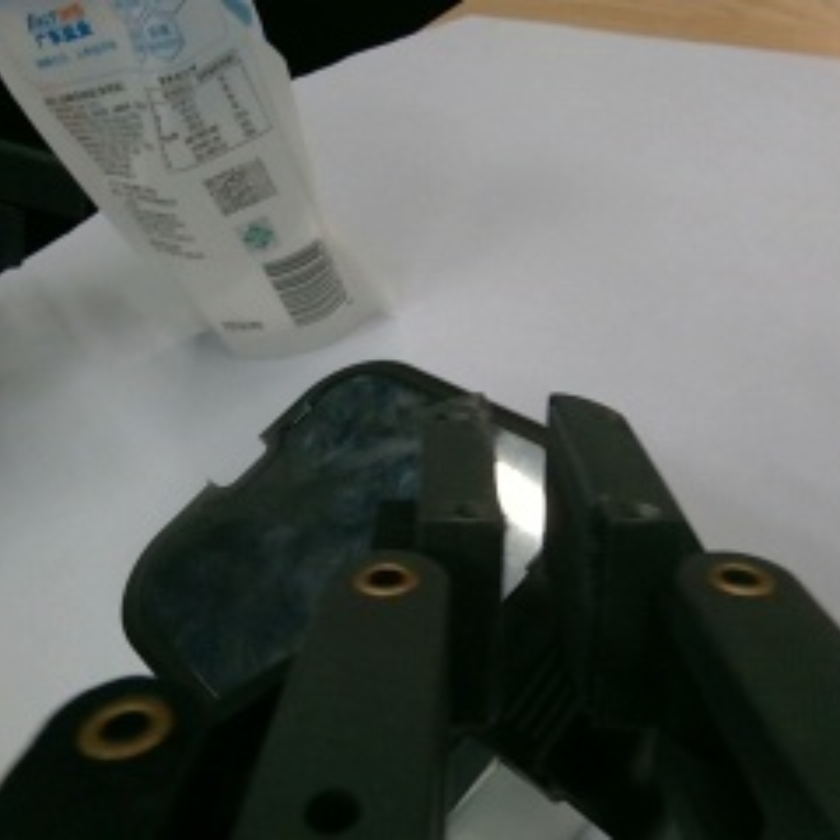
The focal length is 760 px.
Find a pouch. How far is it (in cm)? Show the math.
Location: (197, 173)
Edges: (98, 204), (290, 76)
Apparent span = sqrt((290 - 98)^2 + (204 - 76)^2) = 231 px
Real span: about 7.7 cm
Distance = focal length * real span / apparent span = 760 * 7.7 / 231 = 25.3 cm
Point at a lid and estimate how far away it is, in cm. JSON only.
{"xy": [278, 526], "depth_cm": 14.1}
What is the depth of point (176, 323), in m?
0.355
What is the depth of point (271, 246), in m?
0.272
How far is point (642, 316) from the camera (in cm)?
26.6
